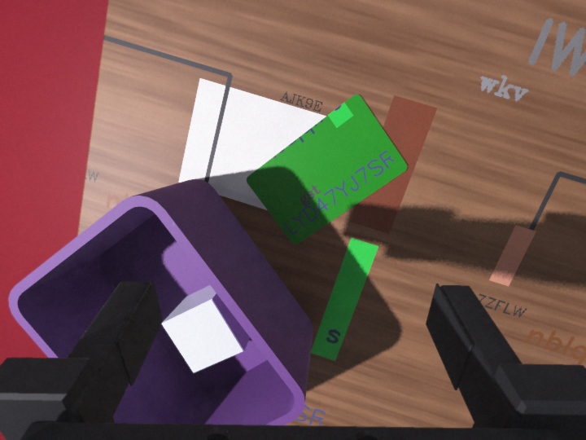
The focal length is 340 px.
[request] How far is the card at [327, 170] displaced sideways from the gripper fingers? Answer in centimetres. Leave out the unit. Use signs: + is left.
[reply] -2
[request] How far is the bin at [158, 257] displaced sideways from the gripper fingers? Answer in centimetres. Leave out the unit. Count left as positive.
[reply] 9
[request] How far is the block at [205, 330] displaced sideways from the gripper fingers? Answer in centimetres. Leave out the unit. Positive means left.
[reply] 5
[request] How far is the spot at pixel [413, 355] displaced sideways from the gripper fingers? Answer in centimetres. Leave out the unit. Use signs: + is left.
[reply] -8
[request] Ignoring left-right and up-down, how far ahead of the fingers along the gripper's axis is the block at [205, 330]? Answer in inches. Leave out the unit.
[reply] 2
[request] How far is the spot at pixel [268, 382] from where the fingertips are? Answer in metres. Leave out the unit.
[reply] 0.11
